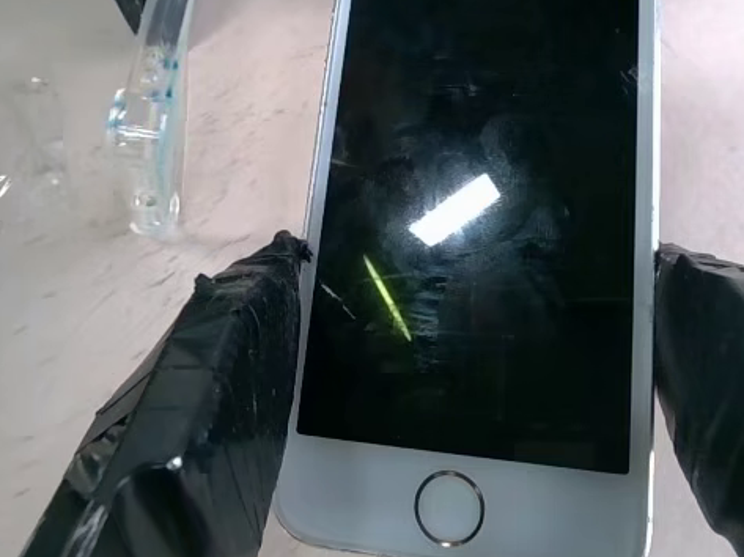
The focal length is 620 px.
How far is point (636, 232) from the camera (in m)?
0.092
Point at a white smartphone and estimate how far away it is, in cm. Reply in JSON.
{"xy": [471, 435], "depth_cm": 9.0}
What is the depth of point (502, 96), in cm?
10.3
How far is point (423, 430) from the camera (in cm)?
9.2
